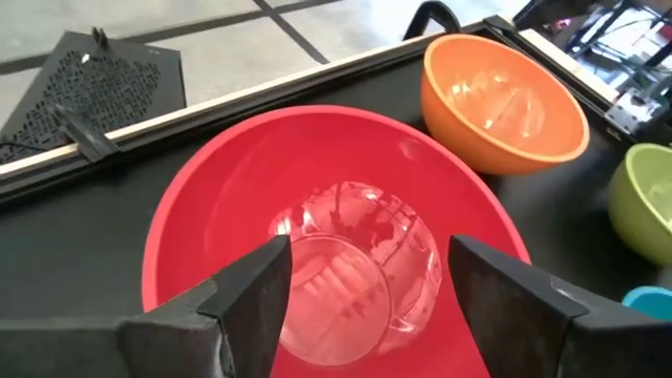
Q: Compute the depth of pixel (50, 87) in camera coordinates.
A: I'd say 0.67 m.
Q: How far off is pixel (33, 58) from whoever took this picture?
A: About 1.41 m from the camera.
Q: Can you tell how far pixel (188, 278) is from the camera?
A: I'd estimate 0.21 m.
Q: Give the depth of pixel (503, 339) relative to the camera.
A: Its depth is about 0.08 m.
Q: Judging from the image, how far is pixel (50, 87) from pixel (33, 58)?
A: It's about 1.08 m.
Q: What is the depth value of pixel (217, 17)?
A: 1.91 m from the camera.
Q: Does pixel (597, 153) lie beyond 1 m of the camera? Write 1 for yes and 0 for no.
A: 0
